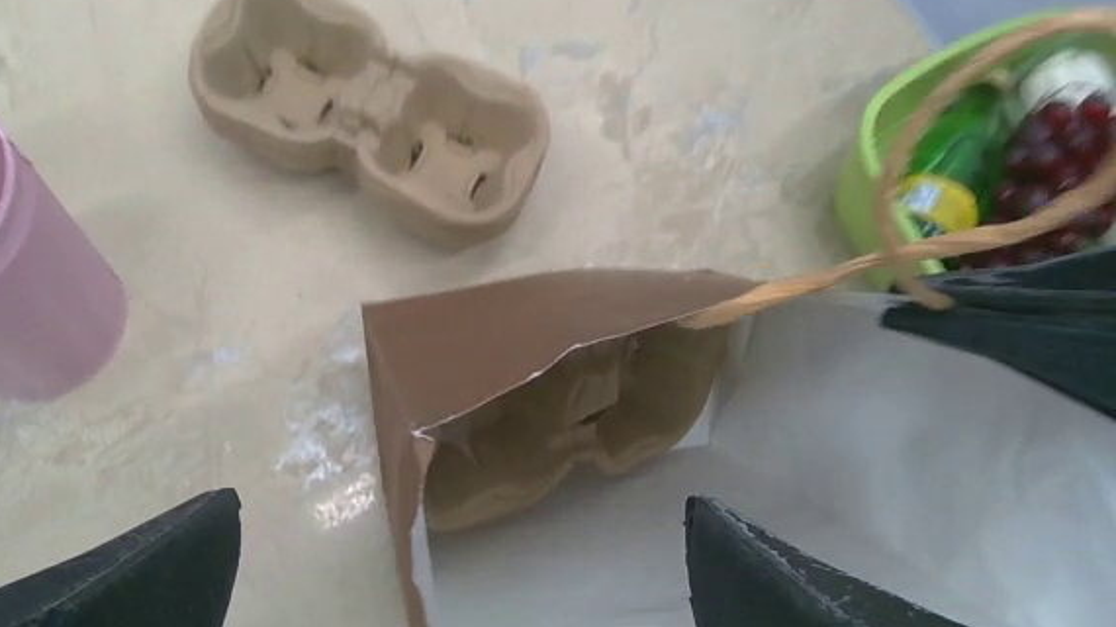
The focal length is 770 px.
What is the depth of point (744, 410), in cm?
42.3
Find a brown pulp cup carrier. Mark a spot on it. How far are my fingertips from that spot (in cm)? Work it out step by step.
Where the fingertips would meet: pixel (459, 510), depth: about 14.8 cm
Brown pulp cup carrier: pixel (296, 75), depth: about 49.2 cm
Forward = object depth - fingertip depth = 49.2 - 14.8 = 34.4 cm
Right of the fingertips: about -12.5 cm
Down from the fingertips: about -22.5 cm
Straight-line distance = sqrt(forward^2 + right^2 + down^2) = sqrt(34.4^2 + (-12.5)^2 + (-22.5)^2) = 43.0 cm
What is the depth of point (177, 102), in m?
0.511
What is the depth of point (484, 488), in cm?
35.3
